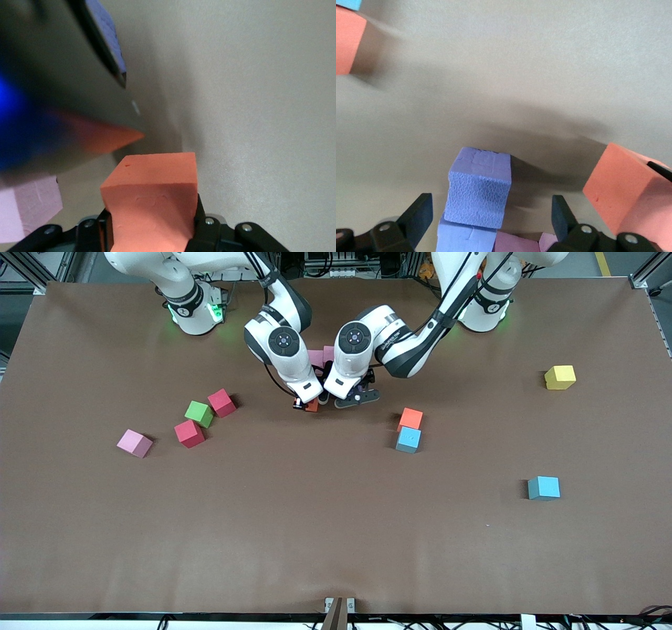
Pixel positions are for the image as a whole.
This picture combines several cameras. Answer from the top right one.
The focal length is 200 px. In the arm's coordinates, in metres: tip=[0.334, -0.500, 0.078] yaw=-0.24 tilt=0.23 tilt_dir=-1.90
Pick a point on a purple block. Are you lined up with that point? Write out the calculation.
Purple block: pixel (481, 186)
Going straight down, the gripper lands at: (495, 187)
Error right in the image ≈ -0.013 m
Error up in the image ≈ 0.001 m
Image right, in the arm's axes = (cos(yaw), sin(yaw)) = (cos(-0.24), sin(-0.24)) = (0.971, -0.238)
Image up, in the arm's axes = (-sin(yaw), cos(yaw)) = (0.238, 0.971)
Move = error right * image right + error up * image up = -0.013 * (0.971, -0.238) + 0.001 * (0.238, 0.971) = (-0.012, 0.004) m
Goal = tip + move = (0.334, -0.500) + (-0.012, 0.004) = (0.322, -0.496) m
Length of the move = sqrt((-0.012)^2 + 0.004^2) = 0.013 m
Lined up (within 0.02 m)? 0.013 < 0.02, so yes
